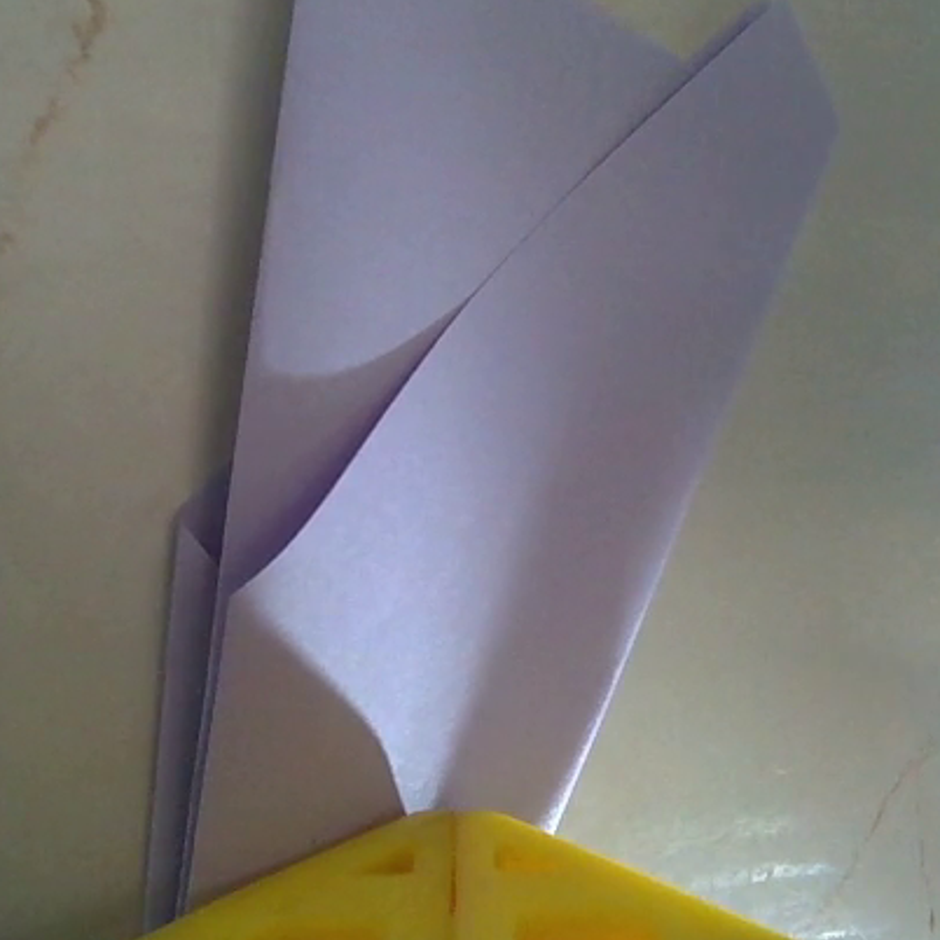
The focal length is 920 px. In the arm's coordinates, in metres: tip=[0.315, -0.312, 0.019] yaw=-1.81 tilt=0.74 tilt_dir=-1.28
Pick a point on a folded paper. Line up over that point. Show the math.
Folded paper: at (487, 499)
Going straight down, the gripper lands at: (437, 853)
Error right in the image ≈ 0.007 m
Error up in the image ≈ 0.037 m
Image right, in the arm's axes = (cos(yaw), sin(yaw)) = (cos(-1.81), sin(-1.81)) = (-0.237, -0.972)
Image up, in the arm's axes = (-sin(yaw), cos(yaw)) = (0.972, -0.237)
Move = error right · image right + error up · image up = 0.007 · (-0.237, -0.972) + 0.037 · (0.972, -0.237) = (0.034, -0.016) m
New position = tip + move = (0.315, -0.312) + (0.034, -0.016) = (0.349, -0.328) m
Distance to move = √(0.034² + (-0.016)²) = 0.038 m
Lined up before moving (within 0.02 m)? 0.038 ≥ 0.02, so no
